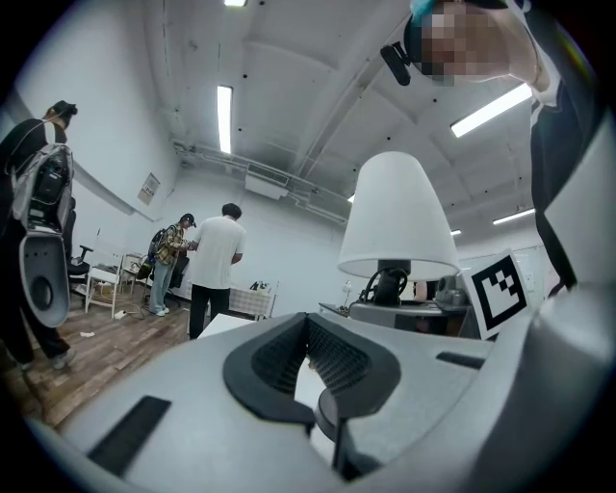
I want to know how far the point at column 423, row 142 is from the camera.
about 1.84 m
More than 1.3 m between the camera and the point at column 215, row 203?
yes
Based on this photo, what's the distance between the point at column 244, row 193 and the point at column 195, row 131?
about 1.70 m
